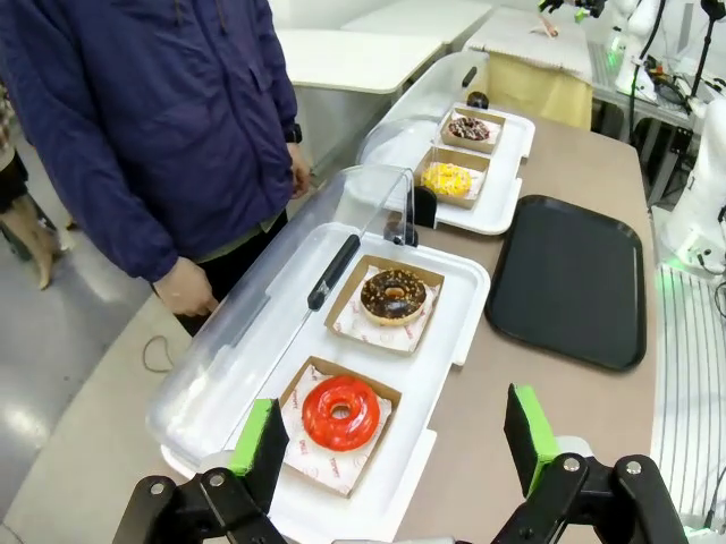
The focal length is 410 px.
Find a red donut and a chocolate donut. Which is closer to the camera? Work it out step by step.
Red donut: pixel (346, 433), depth ≈ 44.0 cm
Chocolate donut: pixel (394, 295), depth ≈ 58.1 cm
Comparison: 44.0 < 58.1
Closer: red donut
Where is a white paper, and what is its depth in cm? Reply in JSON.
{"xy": [336, 469], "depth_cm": 44.4}
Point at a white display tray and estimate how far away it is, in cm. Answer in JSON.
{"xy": [309, 515], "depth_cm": 40.6}
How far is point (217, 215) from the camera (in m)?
0.671
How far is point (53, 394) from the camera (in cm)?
143.7
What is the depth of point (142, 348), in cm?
160.1
